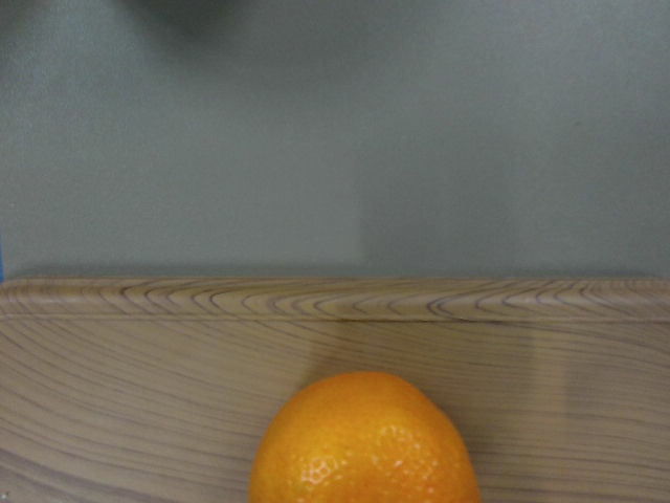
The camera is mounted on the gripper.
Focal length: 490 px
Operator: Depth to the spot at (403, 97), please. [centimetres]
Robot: 19.3 cm
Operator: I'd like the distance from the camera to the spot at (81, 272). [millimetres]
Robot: 197 mm
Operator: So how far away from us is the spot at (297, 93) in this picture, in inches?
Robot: 7.6 in
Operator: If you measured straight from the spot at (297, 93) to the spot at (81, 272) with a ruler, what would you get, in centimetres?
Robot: 11.3 cm
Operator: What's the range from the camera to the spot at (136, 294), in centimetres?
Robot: 18.5 cm
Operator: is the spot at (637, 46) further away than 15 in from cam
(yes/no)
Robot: no
